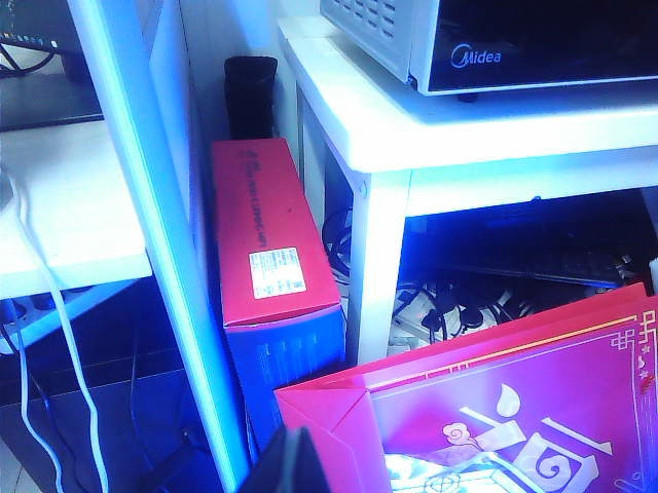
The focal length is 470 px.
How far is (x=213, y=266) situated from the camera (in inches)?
20.22

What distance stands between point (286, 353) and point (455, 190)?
23.3 cm

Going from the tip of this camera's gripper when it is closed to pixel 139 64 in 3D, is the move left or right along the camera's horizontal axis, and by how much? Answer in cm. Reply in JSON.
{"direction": "left", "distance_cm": 11.2}

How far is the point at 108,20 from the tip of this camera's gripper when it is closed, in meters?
0.246

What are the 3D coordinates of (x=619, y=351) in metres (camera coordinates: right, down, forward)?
(0.289, 0.107, 0.482)

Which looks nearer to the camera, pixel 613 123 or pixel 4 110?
pixel 613 123

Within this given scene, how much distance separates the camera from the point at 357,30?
0.481 m

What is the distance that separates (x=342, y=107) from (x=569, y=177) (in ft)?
0.754

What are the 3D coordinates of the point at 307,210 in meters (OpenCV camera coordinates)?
(-0.038, -0.048, 0.584)

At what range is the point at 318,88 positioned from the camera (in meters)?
0.456

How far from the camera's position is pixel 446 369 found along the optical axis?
46.5 centimetres

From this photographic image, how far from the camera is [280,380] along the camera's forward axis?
0.498 metres

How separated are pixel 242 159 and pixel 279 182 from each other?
0.300 ft

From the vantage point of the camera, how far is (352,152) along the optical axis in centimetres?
37.1

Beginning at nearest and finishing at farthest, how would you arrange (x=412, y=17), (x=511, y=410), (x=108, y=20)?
1. (x=108, y=20)
2. (x=412, y=17)
3. (x=511, y=410)

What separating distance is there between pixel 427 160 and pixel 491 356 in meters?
0.214

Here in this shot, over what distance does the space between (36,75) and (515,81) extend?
620 mm

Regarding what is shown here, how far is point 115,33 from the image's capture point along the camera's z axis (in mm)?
256

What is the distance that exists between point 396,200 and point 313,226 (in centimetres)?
16.2

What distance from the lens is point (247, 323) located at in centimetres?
44.0

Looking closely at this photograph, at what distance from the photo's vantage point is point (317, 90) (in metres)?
0.462

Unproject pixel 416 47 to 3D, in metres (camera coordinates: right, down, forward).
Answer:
(0.061, -0.154, 0.360)

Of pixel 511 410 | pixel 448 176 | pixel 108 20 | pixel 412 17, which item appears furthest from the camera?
pixel 511 410

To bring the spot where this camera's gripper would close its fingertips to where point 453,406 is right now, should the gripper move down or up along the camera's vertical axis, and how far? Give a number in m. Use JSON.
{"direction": "down", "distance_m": 0.128}

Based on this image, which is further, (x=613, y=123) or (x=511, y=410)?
(x=511, y=410)

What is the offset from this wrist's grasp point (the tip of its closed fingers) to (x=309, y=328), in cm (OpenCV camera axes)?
(-1.9, 4.2, 36.9)

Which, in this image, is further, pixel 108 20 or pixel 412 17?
pixel 412 17
